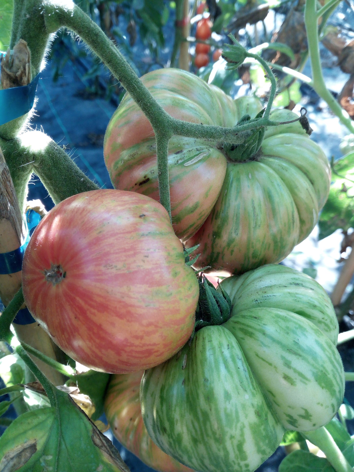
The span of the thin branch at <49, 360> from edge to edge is 0.4 cm.
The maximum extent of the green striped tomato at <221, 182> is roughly 11.9 cm.
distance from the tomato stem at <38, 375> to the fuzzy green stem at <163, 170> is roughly 11.3 cm
